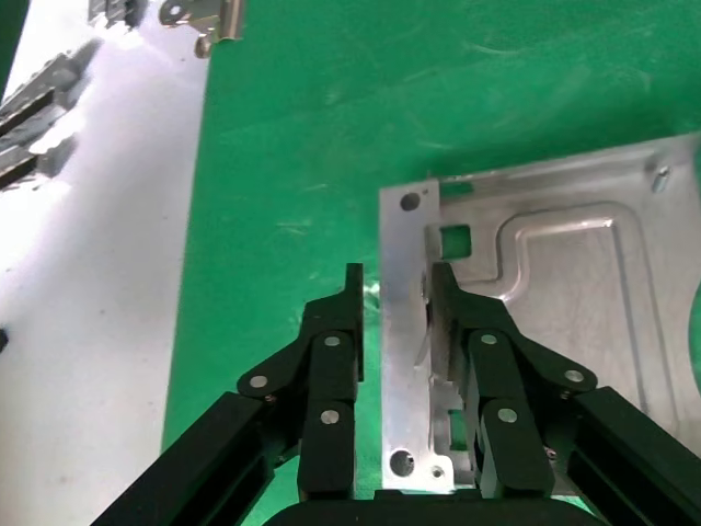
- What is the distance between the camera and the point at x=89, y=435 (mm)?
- About 405 millimetres from the camera.
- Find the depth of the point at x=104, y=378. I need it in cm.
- About 41.7 centimetres from the camera.
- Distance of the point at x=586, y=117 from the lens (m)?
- The point at x=586, y=117 sits about 0.192 metres away.
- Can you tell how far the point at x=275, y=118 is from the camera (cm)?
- That's 26.4 centimetres.
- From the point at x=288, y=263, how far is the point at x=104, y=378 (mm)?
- Roughly 281 millimetres.
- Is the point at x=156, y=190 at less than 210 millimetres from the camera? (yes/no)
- no
